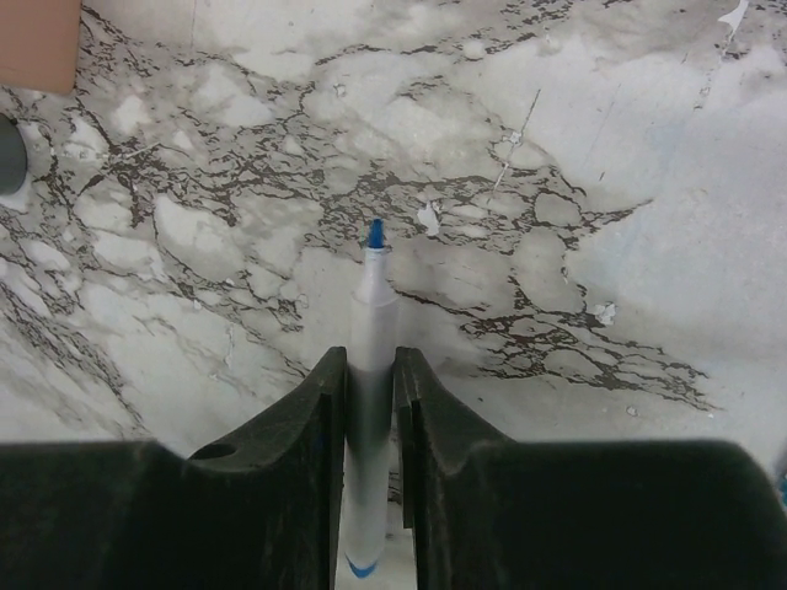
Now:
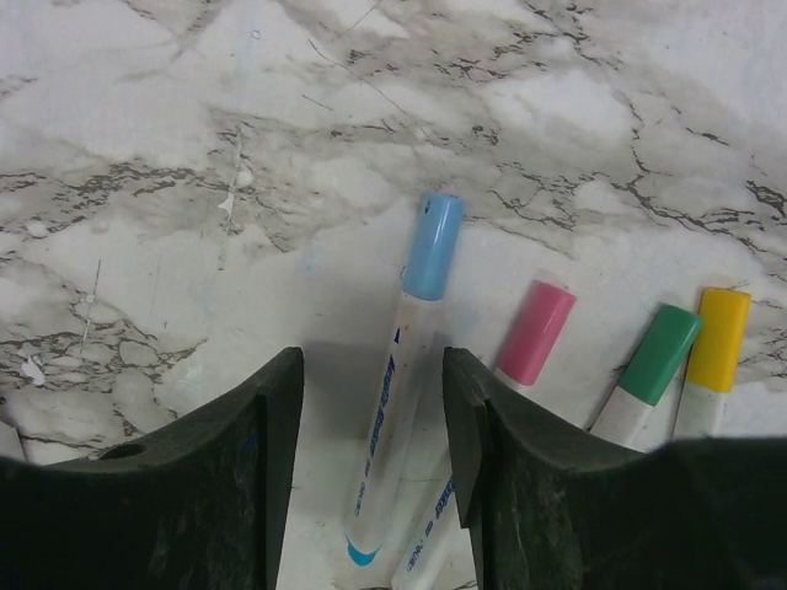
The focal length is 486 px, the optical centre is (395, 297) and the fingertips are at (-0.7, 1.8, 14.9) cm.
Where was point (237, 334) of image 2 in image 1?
[697, 197]
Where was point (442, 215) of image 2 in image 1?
out of view
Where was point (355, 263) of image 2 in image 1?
out of view
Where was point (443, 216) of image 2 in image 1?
out of view
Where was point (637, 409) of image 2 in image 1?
out of view
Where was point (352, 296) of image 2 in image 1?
out of view
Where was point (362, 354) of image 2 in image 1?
out of view
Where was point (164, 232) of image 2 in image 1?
[632, 55]
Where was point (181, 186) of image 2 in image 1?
out of view
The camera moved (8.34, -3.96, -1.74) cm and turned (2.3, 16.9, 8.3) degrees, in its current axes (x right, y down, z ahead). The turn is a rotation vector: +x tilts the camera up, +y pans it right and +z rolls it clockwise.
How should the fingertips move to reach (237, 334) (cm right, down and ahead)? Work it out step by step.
In image 1: (697, 197)
Lens distortion: small
Without the rotation = (697, 197) rotated by (-2.3, -16.9, -8.3) degrees = (510, 200)
Parallax in x = 510 - 237 = 273 px
Pixels from centre = 510 - 395 = 115 px
Depth = (focal length · move right - pixels from centre · move ahead) / parallax = (486 · 8.34 - 115 · (-1.74)) / 273 = (4053.24 - (-200.1)) / 273 = 4253.34 / 273 = 15.6 cm
Right of the camera = (x - centre x) · depth / focal length = (237 - 395) · 15.6 / 486 = -5.1 cm
Down from the camera = (y - centre y) · depth / focal length = (334 - 297) · 15.6 / 486 = 1.2 cm
From the fingertips = (right, down, depth) - fingertips = (-5.1, 1.2, 15.6) - (-0.7, 1.8, 14.9) = (-4.4, -0.6, 0.7) cm
Between the fingers? maybe
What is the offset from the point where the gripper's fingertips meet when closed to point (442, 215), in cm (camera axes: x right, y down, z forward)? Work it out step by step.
In image 1: out of view, so can't triangulate
Depth by eye ≈ 13.9 cm
Right of the camera = (x - centre x) · depth / focal length = (442 - 395) · 13.9 / 486 = 1.3 cm
Down from the camera = (y - centre y) · depth / focal length = (215 - 297) · 13.9 / 486 = -2.3 cm
From the fingertips = (right, down, depth) - fingertips = (1.3, -2.3, 13.9) - (-0.7, 1.8, 14.9) = (2.0, -4.1, -1.0) cm
Between the fingers? no
